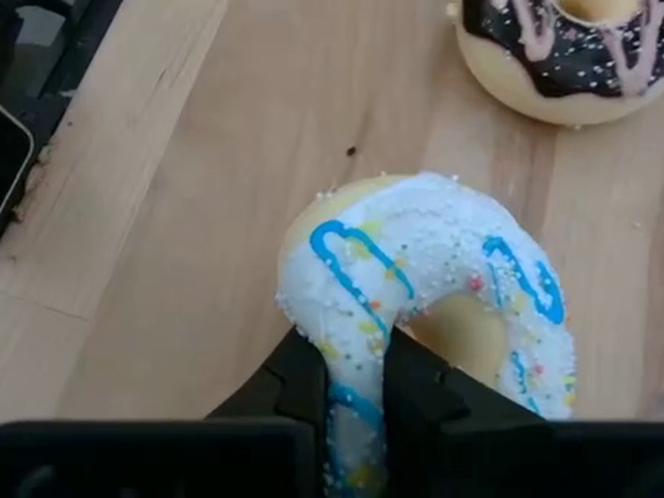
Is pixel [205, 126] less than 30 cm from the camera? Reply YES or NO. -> YES
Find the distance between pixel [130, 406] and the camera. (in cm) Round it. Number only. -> 13
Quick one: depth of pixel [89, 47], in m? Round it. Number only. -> 0.17
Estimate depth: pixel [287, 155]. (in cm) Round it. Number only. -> 16
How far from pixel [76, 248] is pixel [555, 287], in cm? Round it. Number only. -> 14
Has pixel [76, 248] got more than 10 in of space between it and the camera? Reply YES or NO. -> NO
